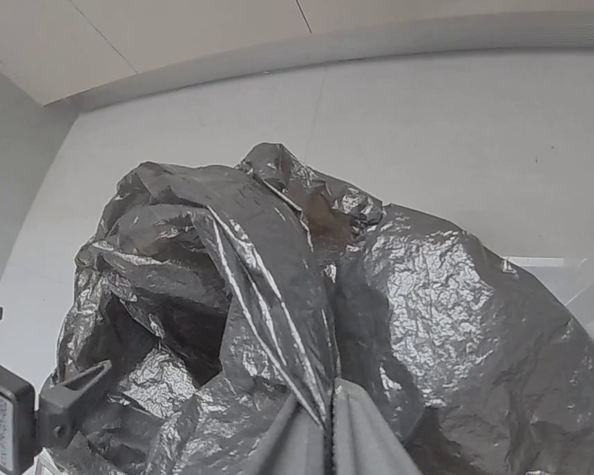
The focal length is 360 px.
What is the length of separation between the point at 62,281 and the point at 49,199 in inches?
10.73

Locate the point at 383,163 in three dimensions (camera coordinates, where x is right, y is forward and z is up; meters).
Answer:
(0.119, 0.475, 0.101)

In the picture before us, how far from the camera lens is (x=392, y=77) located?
0.52 meters

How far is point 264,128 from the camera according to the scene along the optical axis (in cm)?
58.9

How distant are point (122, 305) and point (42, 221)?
738 mm

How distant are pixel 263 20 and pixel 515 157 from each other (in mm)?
400

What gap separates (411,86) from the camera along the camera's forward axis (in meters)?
0.50

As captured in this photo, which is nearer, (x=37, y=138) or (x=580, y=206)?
(x=580, y=206)

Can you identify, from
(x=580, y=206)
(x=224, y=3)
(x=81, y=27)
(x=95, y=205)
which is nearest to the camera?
(x=580, y=206)

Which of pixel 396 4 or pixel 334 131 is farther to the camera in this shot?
pixel 334 131

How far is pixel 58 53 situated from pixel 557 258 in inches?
35.97

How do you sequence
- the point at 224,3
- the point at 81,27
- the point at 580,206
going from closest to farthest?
the point at 580,206
the point at 224,3
the point at 81,27

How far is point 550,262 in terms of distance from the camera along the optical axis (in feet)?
1.13

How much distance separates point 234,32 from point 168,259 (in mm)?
435

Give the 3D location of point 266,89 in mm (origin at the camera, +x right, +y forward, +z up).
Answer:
(-59, 628, 272)

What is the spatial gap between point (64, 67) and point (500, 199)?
0.85 m

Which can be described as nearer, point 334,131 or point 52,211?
point 334,131

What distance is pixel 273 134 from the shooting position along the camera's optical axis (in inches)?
22.74

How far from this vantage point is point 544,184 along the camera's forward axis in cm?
37.4

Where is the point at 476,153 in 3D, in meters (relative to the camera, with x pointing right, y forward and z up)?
(0.234, 0.425, 0.107)

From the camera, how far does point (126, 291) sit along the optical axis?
230 millimetres

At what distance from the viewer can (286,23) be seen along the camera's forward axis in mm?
462

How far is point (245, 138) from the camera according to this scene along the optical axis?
0.60 metres
